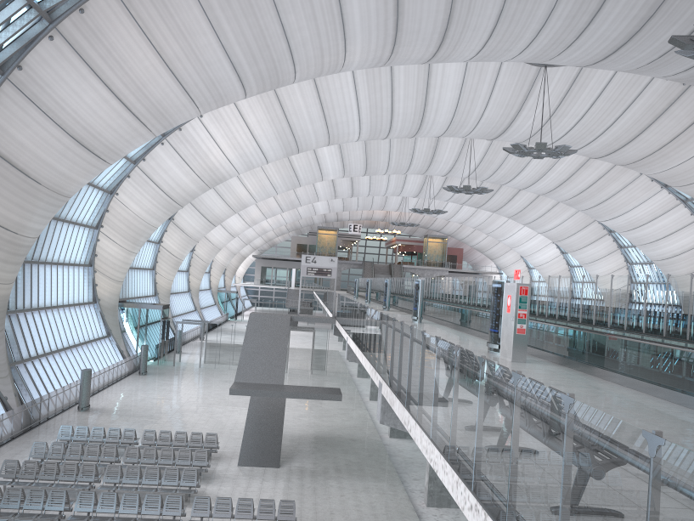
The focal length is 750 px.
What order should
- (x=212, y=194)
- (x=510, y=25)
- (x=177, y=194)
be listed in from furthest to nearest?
1. (x=212, y=194)
2. (x=177, y=194)
3. (x=510, y=25)

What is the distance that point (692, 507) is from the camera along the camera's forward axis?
2614 mm

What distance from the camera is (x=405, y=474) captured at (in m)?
26.4

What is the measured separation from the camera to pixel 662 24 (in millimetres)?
28653

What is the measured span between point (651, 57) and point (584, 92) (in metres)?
12.0

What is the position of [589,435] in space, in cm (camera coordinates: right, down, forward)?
(117, 85, 359)

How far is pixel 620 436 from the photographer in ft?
10.6

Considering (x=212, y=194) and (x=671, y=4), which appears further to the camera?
(x=212, y=194)

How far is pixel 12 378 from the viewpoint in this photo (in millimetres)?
30526

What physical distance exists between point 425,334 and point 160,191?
39.1 metres

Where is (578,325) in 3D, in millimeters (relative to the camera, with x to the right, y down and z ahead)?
(6191, 1724, 19927)

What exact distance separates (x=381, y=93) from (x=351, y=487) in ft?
85.4

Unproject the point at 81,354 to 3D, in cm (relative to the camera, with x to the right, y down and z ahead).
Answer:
(-1430, 508, 4083)

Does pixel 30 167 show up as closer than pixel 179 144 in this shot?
Yes

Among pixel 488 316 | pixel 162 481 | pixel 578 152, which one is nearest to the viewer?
pixel 162 481

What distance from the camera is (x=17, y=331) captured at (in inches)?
1315

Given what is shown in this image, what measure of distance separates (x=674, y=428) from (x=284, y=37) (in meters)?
21.7

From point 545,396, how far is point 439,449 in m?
3.17

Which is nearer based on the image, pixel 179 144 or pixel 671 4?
pixel 671 4

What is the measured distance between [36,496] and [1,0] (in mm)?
13183

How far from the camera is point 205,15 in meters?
25.4

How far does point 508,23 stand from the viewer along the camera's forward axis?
2884 centimetres

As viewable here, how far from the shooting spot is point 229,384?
4459 centimetres
